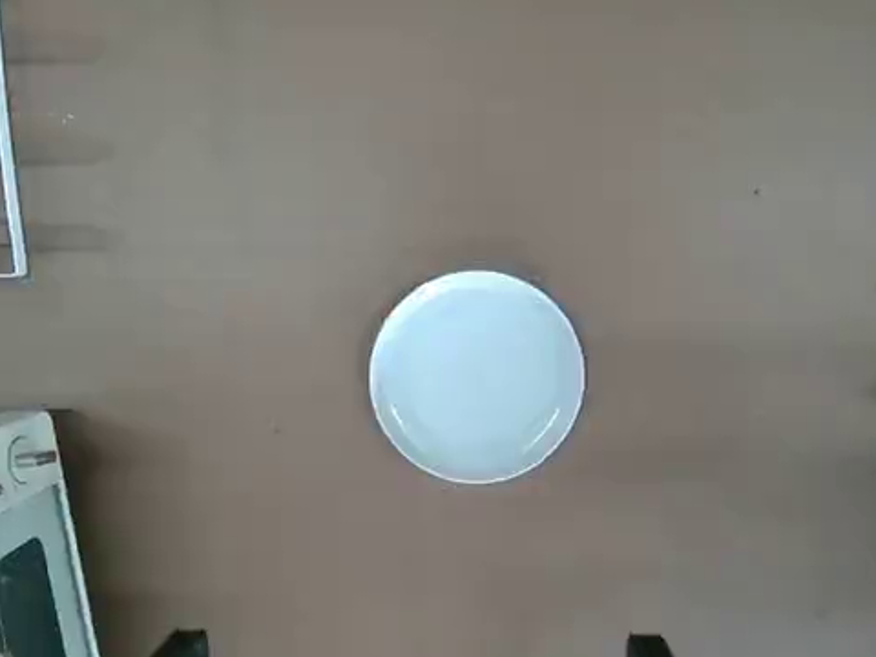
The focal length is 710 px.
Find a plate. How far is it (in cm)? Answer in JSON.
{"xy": [479, 364], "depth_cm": 61.5}
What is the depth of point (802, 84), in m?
0.58
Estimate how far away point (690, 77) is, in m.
0.58
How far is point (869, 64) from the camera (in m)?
0.58
